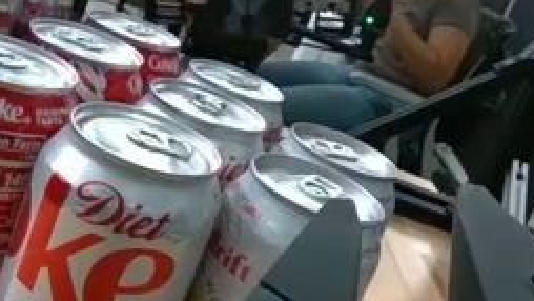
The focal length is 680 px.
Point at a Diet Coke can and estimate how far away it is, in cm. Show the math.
Location: (95, 253)
Edge pixels: (27, 227), (193, 280)
Span in pixels = √((193 - 27)² + (280 - 227)²) = 174 px
Physical span ≈ 5.8 cm
Depth = focal length · physical span / span in pixels = 680 · 5.8 / 174 = 22.7 cm
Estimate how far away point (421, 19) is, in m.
2.060
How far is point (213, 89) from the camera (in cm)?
34.9
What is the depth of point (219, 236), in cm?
25.0
